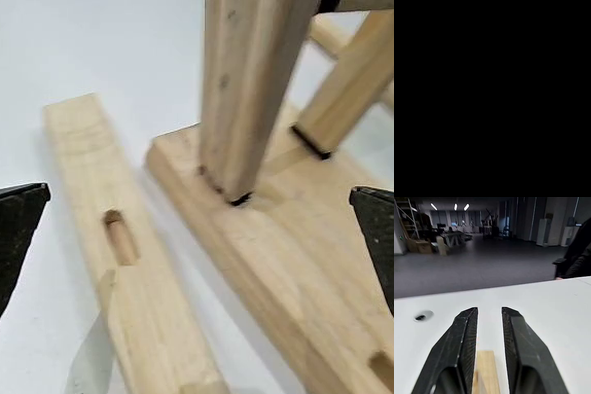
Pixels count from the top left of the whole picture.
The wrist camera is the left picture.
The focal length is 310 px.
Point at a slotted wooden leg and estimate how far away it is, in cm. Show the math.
Location: (109, 265)
Edges: (92, 279), (162, 248)
Size in pixels = sqrt((162 - 92)**2 + (279 - 248)**2) = 77 px
Physical size ~ 3.4 cm
Depth = focal length * physical size / size in pixels = 310 * 3.4 / 77 = 13.7 cm
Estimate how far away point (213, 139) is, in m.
0.15
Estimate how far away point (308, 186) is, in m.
0.20
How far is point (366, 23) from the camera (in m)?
0.18
